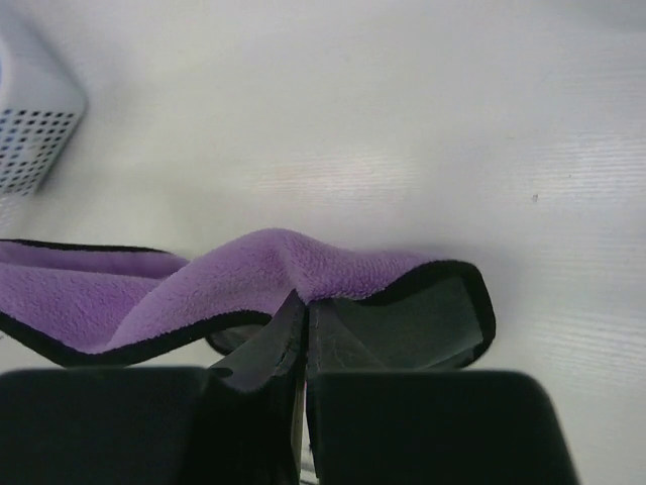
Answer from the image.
Camera distance of the surface at (x=261, y=116)? I need it in millimetres.
354 mm.
Does the gap between the lens and the surface at (x=97, y=107) exceed 200 mm? Yes or no?
Yes.
The surface at (x=574, y=458) is how far from the camera? I need it in millimetres.
276 mm.
Which has the larger distance to the camera, the surface at (x=348, y=391) or the surface at (x=140, y=190)?
The surface at (x=140, y=190).
Tell me the distance between the camera and the surface at (x=476, y=75). I need it in millimetres.
286 mm.
Is it more than 98 mm from the camera to the surface at (x=366, y=273)? Yes or no?
Yes.
Give me the direct distance from the surface at (x=348, y=391) to the surface at (x=140, y=190). I need it in millimetres.
431 mm.
